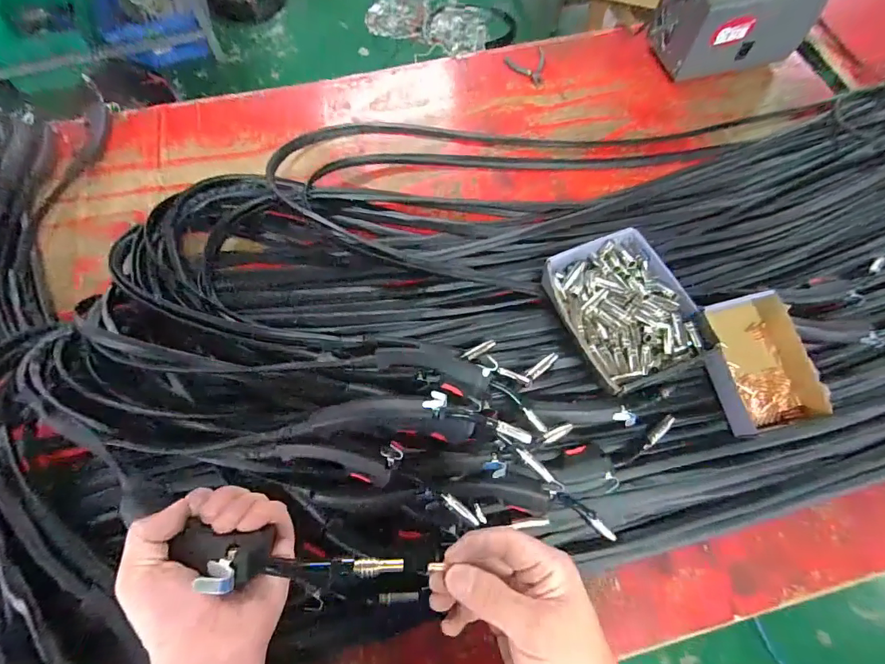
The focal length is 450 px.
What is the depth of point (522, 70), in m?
1.05
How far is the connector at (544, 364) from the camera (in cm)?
67.3
